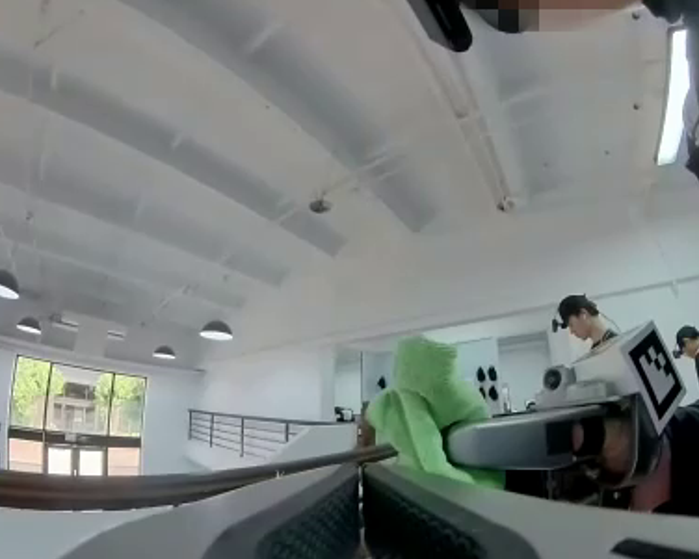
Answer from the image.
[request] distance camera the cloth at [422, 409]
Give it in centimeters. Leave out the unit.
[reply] 14
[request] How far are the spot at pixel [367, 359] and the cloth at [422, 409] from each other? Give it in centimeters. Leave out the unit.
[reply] 526
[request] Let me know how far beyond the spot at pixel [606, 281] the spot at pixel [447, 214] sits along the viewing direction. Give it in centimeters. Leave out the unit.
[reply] 131
